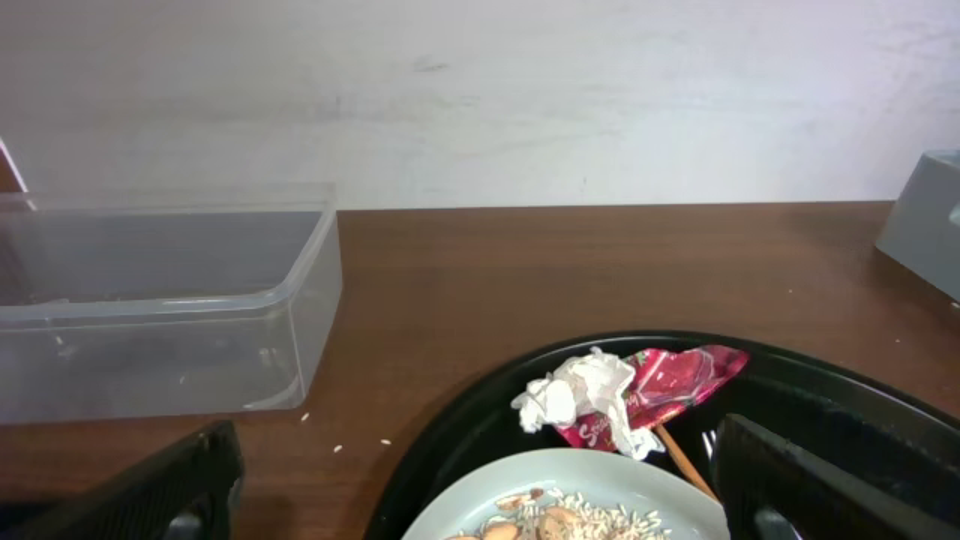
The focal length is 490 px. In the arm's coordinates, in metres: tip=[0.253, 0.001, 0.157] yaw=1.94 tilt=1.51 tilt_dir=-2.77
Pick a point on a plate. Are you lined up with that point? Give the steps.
Plate: pixel (449, 509)
Going straight down, the gripper lands: below the picture
Offset right in the picture ≈ -0.017 m
Offset up in the picture ≈ 0.085 m
Picture right, in the arm's axes = (cos(yaw), sin(yaw)) = (cos(1.94), sin(1.94)) = (-0.361, 0.933)
Picture up, in the arm's axes = (-sin(yaw), cos(yaw)) = (-0.933, -0.361)
Move = offset right * picture right + offset up * picture up = -0.017 * (-0.361, 0.933) + 0.085 * (-0.933, -0.361) = (-0.073, -0.047) m
New position = tip + move = (0.253, 0.001) + (-0.073, -0.047) = (0.180, -0.046) m
Distance to move = sqrt((-0.073)^2 + (-0.047)^2) = 0.087 m
Lined up (within 0.02 m)? 0.087 >= 0.02, so no
